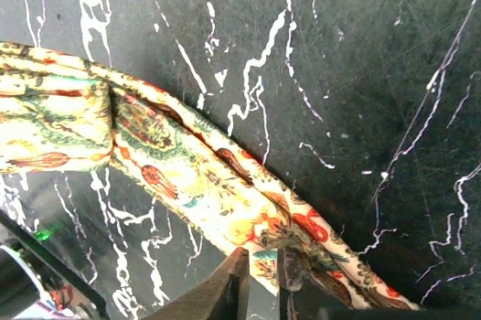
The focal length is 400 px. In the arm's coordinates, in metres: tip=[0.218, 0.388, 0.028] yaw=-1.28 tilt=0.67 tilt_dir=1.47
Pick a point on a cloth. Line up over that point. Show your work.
Cloth: pixel (7, 107)
Spot straight below the gripper: (261, 255)
Gap right in the picture ≈ -0.073 m
Gap up in the picture ≈ 0.054 m
Picture right, in the arm's axes = (cos(yaw), sin(yaw)) = (cos(-1.28), sin(-1.28)) = (0.287, -0.958)
Picture up, in the arm's axes = (-sin(yaw), cos(yaw)) = (0.958, 0.287)
Move = gap right × picture right + gap up × picture up = -0.073 × (0.287, -0.958) + 0.054 × (0.958, 0.287) = (0.031, 0.085) m
Goal = tip + move = (0.218, 0.388) + (0.031, 0.085) = (0.249, 0.473) m
Length of the move = √(0.031² + 0.085²) = 0.090 m
Lined up already (within 0.02 m)? 0.090 ≥ 0.02, so no
